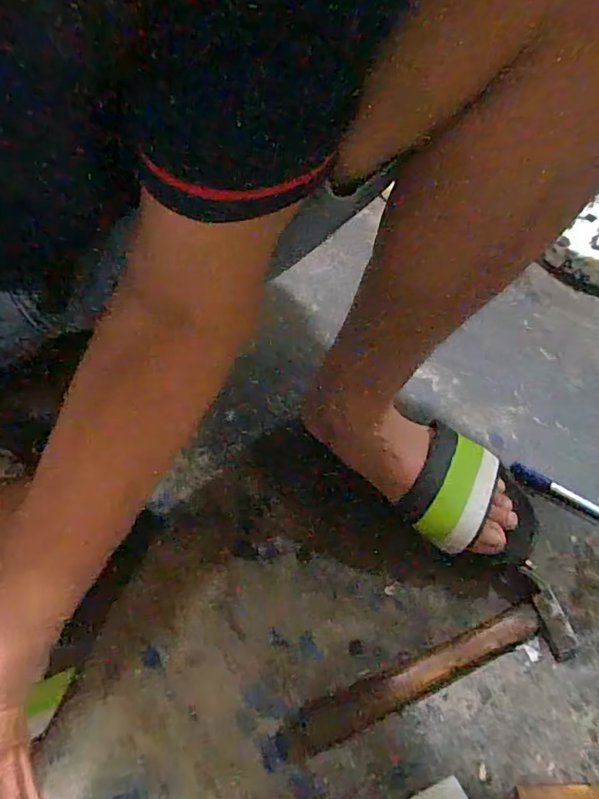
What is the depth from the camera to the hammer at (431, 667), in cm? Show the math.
Edge pixels: (283, 759), (552, 589)
True size across the line of sight ≈ 26.2 cm
Size in the image = sqrt((552 - 283)^2 + (759 - 589)^2) = 318 px
Focal length ≈ 540 px
Depth = focal length * true size / size in the image = 540 * 26.2 / 318 = 44.5 cm
